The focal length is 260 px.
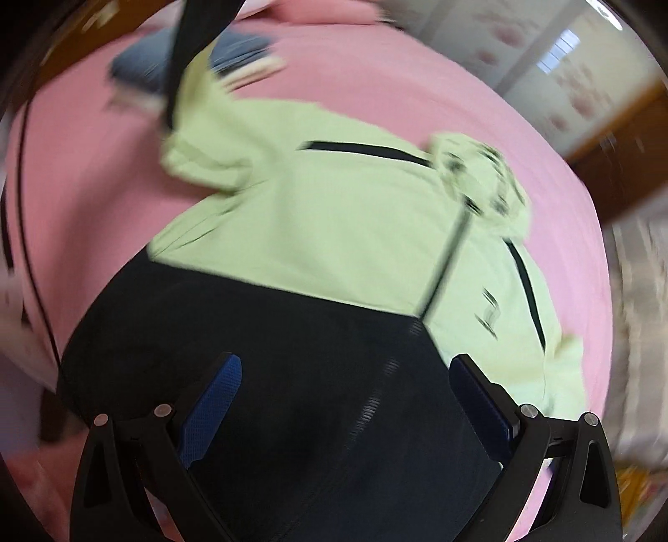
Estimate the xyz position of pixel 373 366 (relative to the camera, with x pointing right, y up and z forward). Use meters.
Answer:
(0.037, -0.089, 0.260)

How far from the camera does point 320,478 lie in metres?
0.20

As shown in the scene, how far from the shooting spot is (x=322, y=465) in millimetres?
204

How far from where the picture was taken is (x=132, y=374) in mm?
182

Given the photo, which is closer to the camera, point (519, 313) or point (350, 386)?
point (350, 386)

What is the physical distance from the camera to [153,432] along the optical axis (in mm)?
52

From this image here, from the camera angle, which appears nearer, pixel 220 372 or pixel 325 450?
pixel 220 372

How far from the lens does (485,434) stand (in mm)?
73

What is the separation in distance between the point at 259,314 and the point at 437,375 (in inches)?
8.27

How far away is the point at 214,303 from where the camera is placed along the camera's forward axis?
0.24 m

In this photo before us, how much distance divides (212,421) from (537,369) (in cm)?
48.6

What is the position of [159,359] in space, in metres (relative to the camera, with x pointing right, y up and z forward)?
(-0.173, -0.075, 0.198)

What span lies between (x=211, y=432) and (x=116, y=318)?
0.764ft

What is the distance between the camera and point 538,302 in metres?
0.39

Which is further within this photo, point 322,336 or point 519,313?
point 519,313

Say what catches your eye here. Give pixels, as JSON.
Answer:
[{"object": "spread green-and-black jacket", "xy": [335, 217]}]

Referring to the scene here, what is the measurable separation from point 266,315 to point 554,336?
0.53 metres

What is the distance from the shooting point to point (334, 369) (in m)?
0.25
